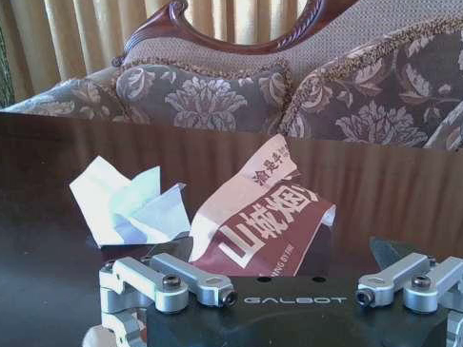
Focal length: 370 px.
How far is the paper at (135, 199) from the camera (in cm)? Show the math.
Physical size: about 8.1 cm
Edge pixels: (77, 202), (181, 197)
Size in the image = sqrt((181 - 77)^2 + (202 - 197)^2) = 104 px
Distance = focal length * physical size / size in the image = 370 * 8.1 / 104 = 28.8 cm
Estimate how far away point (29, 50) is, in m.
2.393
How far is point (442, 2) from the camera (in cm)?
133.6
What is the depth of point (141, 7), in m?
2.187
